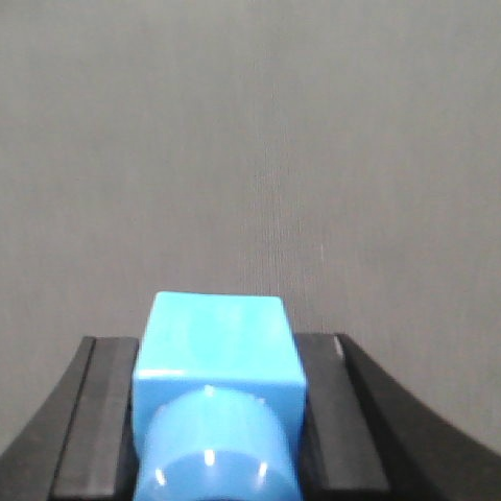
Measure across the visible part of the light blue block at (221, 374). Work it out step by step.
Real size ~ 3.1 cm
Endpoints: (133, 374), (304, 374)
Apparent size = 304 - 133 = 171 px
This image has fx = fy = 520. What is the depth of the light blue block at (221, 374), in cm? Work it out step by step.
Depth = focal length * real size / apparent size = 520 * 3.1 / 171 = 9.4 cm
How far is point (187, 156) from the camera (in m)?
0.468
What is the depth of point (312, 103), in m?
0.504
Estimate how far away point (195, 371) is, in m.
0.092
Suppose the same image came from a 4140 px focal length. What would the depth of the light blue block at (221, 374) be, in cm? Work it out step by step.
Depth = focal length * real size / apparent size = 4140 * 3.1 / 171 = 75.1 cm
